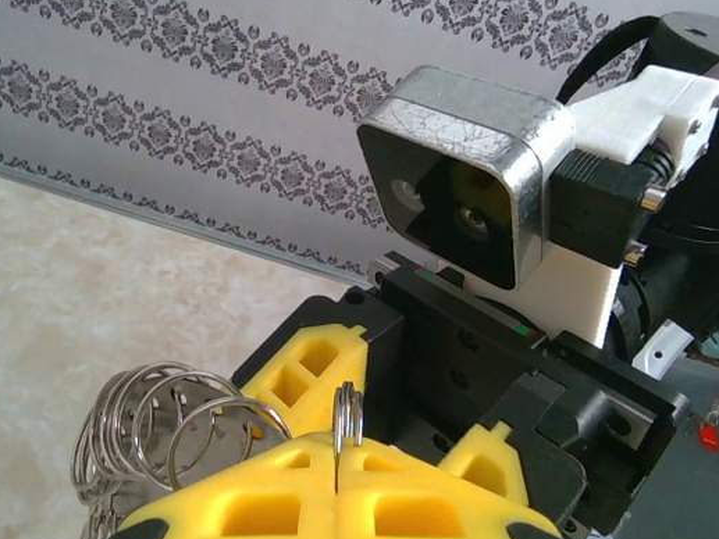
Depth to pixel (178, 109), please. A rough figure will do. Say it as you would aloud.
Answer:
Six hundred sixty-eight millimetres.
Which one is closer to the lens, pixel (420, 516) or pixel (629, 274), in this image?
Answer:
Pixel (420, 516).
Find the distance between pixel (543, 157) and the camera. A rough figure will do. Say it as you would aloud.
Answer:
One hundred six millimetres.
